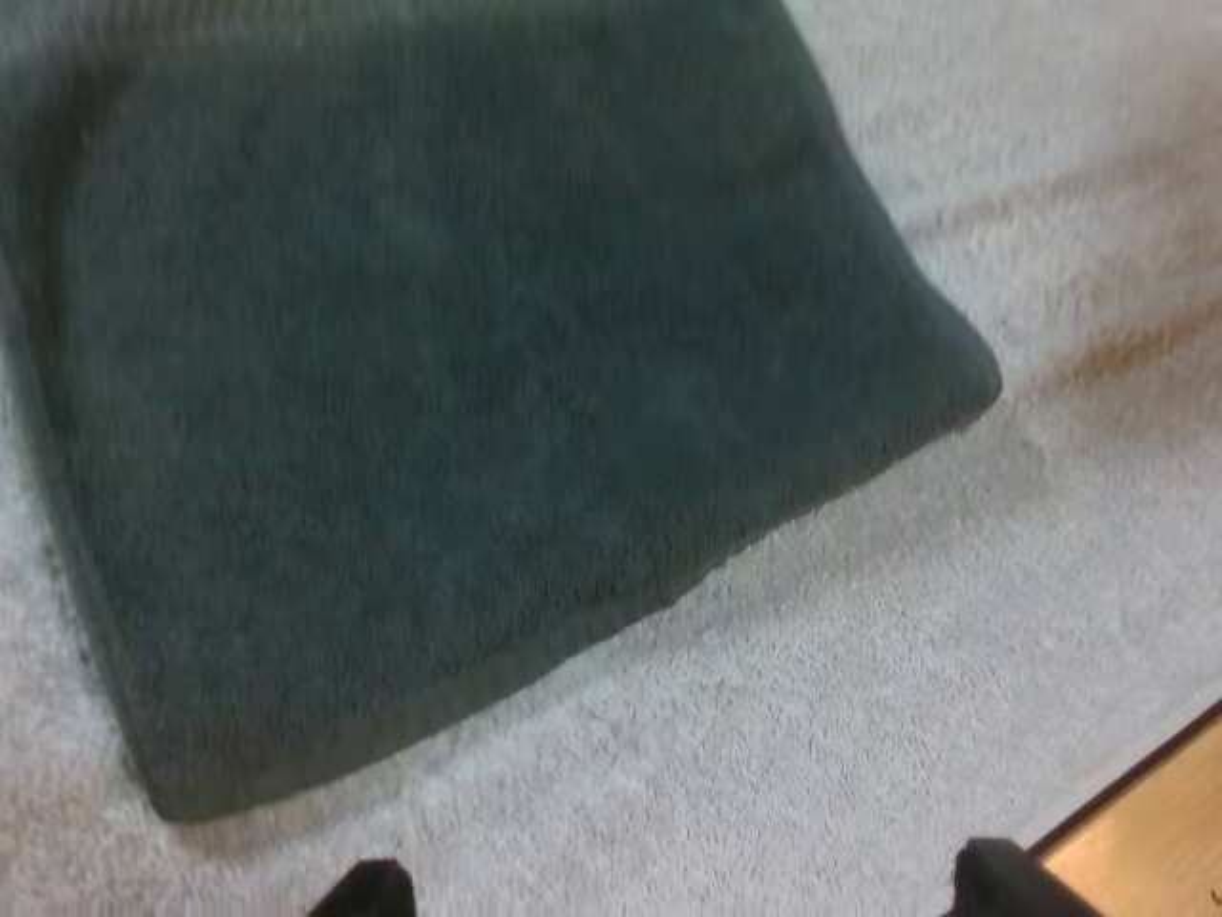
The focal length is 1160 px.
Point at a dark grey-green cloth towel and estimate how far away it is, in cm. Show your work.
Location: (434, 333)
Edge pixels: (42, 469), (860, 175)
Size in the image = sqrt((860 - 42)**2 + (469 - 175)**2) = 869 px
Actual size ~ 27.3 cm
Depth = focal length * actual size / size in the image = 1160 * 27.3 / 869 = 36.4 cm
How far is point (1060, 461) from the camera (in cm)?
41.4
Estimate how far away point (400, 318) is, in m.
0.338
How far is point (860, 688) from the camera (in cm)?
36.5
